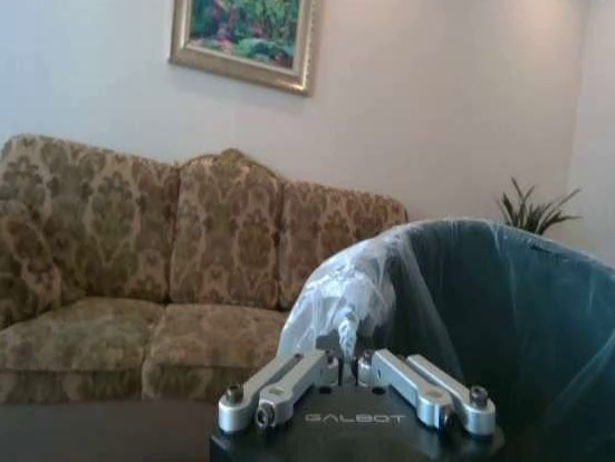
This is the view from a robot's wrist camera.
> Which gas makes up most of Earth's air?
Nitrogen
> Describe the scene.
A robot gripper is in front of a dark bin lined with clear plastic in what looks like a living room. Behind it are a patterned brown sofa against a pale wall and a framed colourful painting. Spiky green leaves show above the bin on the right.
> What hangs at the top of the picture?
A gold-framed painting
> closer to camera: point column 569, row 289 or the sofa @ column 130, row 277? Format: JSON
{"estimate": "point column 569, row 289"}
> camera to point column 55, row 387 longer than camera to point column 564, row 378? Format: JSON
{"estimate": true}
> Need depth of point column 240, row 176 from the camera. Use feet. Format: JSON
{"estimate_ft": 6.4}
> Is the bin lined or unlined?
The bin is lined with a clear plastic bag.
